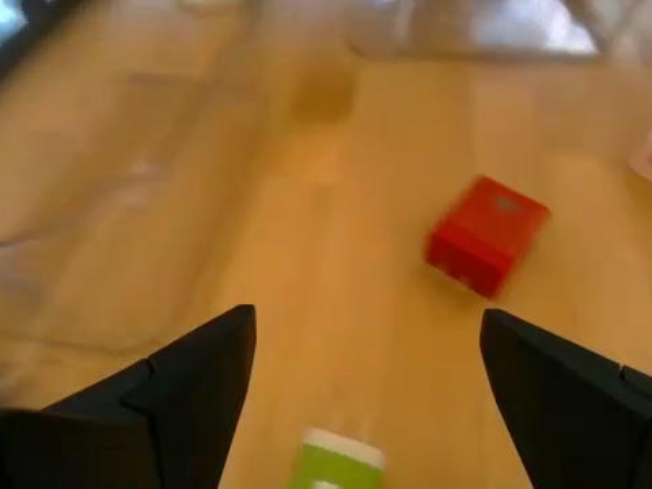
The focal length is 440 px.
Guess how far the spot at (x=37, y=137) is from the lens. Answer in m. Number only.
0.315
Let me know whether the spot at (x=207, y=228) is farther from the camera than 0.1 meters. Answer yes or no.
Yes
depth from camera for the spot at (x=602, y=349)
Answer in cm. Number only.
21.9
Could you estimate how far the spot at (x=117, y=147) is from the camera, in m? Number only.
0.310
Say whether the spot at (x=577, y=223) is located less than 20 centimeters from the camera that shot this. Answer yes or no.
No
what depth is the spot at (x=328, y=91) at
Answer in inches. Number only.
13.7
